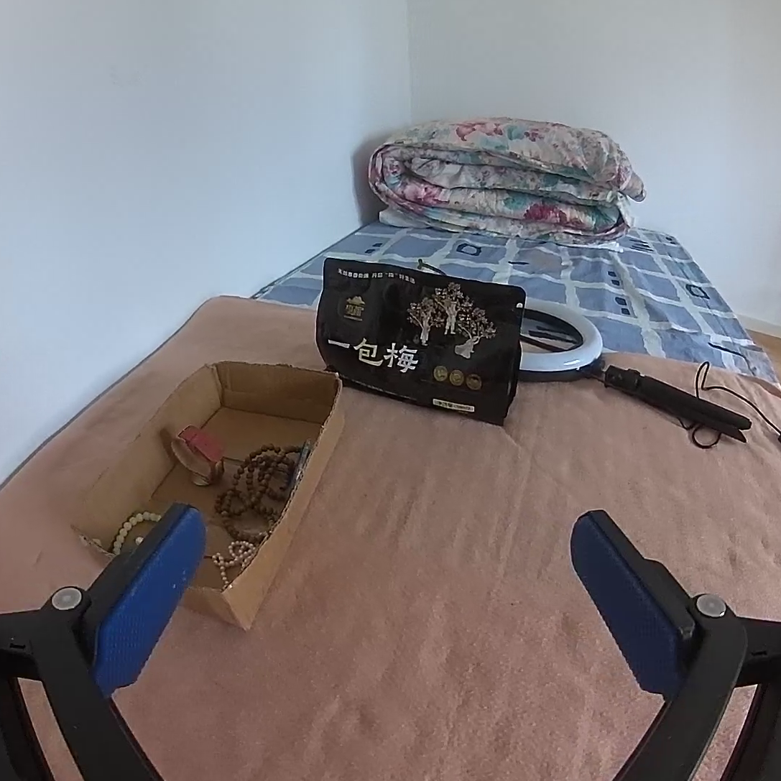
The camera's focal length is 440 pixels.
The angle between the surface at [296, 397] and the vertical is 11 degrees.
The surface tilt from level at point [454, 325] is 79 degrees.
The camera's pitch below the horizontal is 35 degrees.
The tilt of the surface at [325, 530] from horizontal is 0 degrees.
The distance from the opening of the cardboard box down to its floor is 5.5 centimetres.
